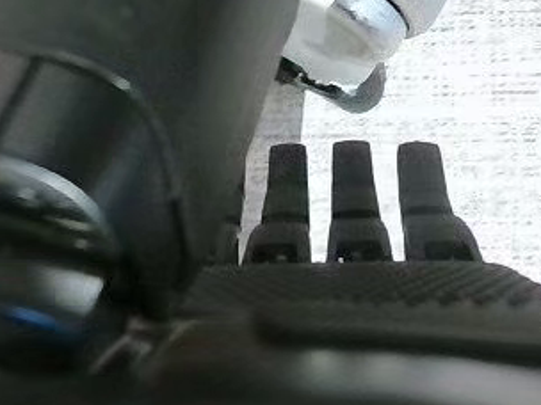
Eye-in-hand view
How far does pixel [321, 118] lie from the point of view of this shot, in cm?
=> 60.6 cm
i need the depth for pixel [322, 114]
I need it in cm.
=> 60.5 cm
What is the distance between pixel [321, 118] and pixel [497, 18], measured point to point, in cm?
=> 21.6 cm
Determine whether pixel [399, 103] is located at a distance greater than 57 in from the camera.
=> no
